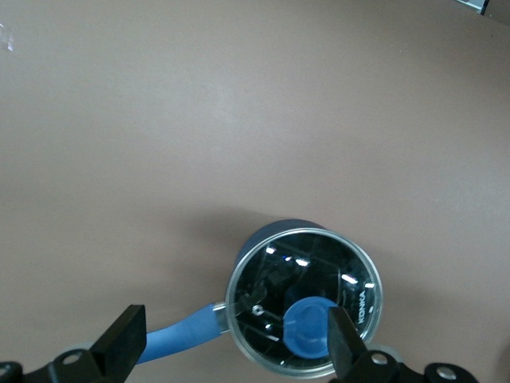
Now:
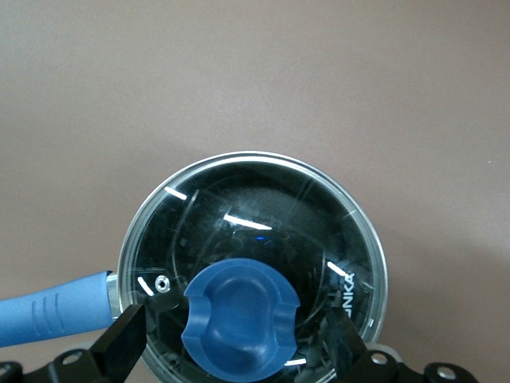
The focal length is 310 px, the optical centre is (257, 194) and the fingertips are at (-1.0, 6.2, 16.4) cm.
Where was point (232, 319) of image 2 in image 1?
[307, 326]
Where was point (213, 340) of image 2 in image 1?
[299, 338]
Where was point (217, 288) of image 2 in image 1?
[299, 312]
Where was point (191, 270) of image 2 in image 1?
[270, 298]
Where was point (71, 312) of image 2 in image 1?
[199, 331]
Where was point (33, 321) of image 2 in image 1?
[180, 340]
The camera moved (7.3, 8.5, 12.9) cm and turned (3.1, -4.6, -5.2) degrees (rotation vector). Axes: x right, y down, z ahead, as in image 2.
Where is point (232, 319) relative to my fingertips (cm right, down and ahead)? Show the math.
Same point in image 1: (307, 326)
Lens distortion: small
Without the rotation = (307, 326) rotated by (-3.1, 4.6, 5.2) degrees = (321, 354)
Shift in x = 321 - 232 = 89 px
Pixels from centre = 321 - 257 = 64 px
Depth = (focal length * move right - pixels from centre * move ahead) / shift = (310 * 7.3 - 64 * 12.9) / 89 = (2263 - 825.6) / 89 = 1437.4 / 89 = 16.2 cm
Right of the camera = (x - centre x) * depth / focal length = (232 - 257) * 16.2 / 310 = -1.3 cm
Down from the camera = (y - centre y) * depth / focal length = (319 - 194) * 16.2 / 310 = 6.5 cm
From the fingertips = (right, down, depth) - fingertips = (-1.3, 6.5, 16.2) - (-1.0, 6.2, 16.4) = (-0.3, 0.3, -0.2) cm
Would the fingertips close on that exact spot? yes
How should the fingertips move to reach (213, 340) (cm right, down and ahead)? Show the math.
Same point in image 1: (299, 338)
Lens distortion: small
Without the rotation = (299, 338) rotated by (-3.1, 4.6, 5.2) degrees = (312, 365)
Shift in x = 312 - 213 = 99 px
Pixels from centre = 312 - 257 = 55 px
Depth = (focal length * move right - pixels from centre * move ahead) / shift = (310 * 7.3 - 55 * 12.9) / 99 = (2263 - 709.5) / 99 = 1553.5 / 99 = 15.7 cm
Right of the camera = (x - centre x) * depth / focal length = (213 - 257) * 15.7 / 310 = -2.2 cm
Down from the camera = (y - centre y) * depth / focal length = (340 - 194) * 15.7 / 310 = 7.4 cm
From the fingertips = (right, down, depth) - fingertips = (-2.2, 7.4, 15.7) - (-1.0, 6.2, 16.4) = (-1.2, 1.2, -0.7) cm
Would the fingertips close on that exact spot? maybe
